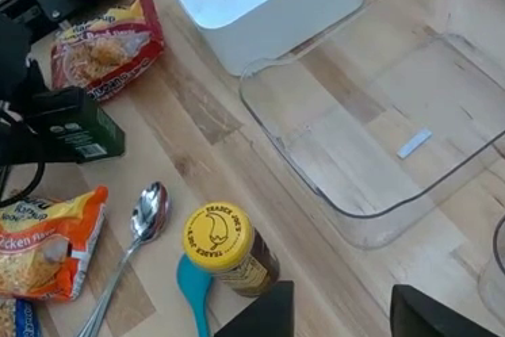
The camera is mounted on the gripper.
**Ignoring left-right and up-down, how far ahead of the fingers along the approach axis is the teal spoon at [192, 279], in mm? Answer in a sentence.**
Looking down the gripper's axis, the fingertips are behind the teal spoon at [192, 279] by 259mm.

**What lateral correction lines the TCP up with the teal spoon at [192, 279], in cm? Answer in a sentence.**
The sideways correction needed to align the end effector with the teal spoon at [192, 279] is 11.1cm left.

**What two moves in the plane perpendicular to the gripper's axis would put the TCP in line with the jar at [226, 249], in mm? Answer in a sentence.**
The alignment correction needed for the jar at [226, 249] in the gripper's frame is 63mm left and 63mm down.

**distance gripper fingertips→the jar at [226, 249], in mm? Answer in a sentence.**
Measured at the fingertips, my distance to the jar at [226, 249] is 199mm.

